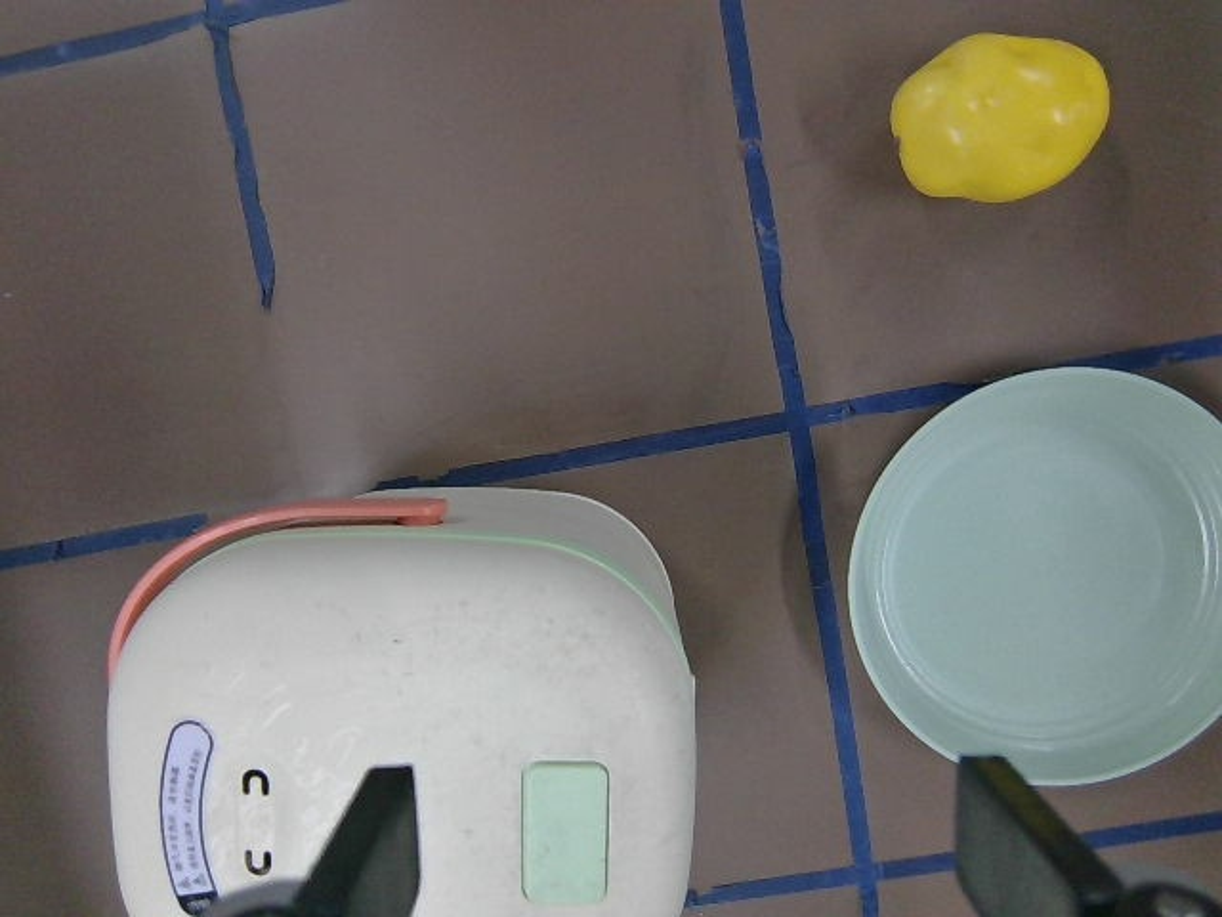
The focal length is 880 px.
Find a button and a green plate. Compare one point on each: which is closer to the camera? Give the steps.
Button: at (562, 791), depth ≈ 26.6 cm
Green plate: at (1033, 568), depth ≈ 42.9 cm
Compare the depths: 26.6 < 42.9
Closer to the camera: button
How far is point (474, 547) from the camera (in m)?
0.280
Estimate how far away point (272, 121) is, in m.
0.429
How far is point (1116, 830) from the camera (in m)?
0.450
